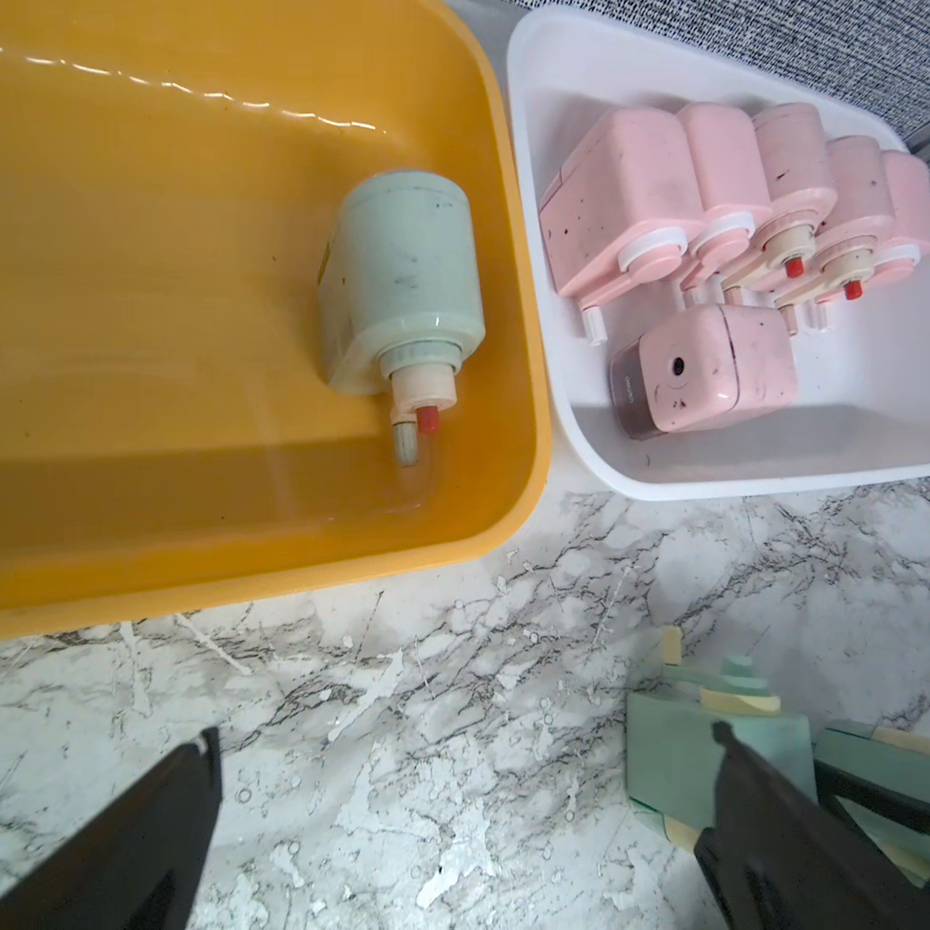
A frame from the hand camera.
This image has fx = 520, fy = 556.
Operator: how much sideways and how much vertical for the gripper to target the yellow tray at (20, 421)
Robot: left by 173 mm, up by 12 mm
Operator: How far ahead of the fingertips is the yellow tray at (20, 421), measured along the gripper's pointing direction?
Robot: about 132 mm
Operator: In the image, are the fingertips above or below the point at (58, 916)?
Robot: above
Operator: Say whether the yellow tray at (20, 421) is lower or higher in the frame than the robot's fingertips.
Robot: higher
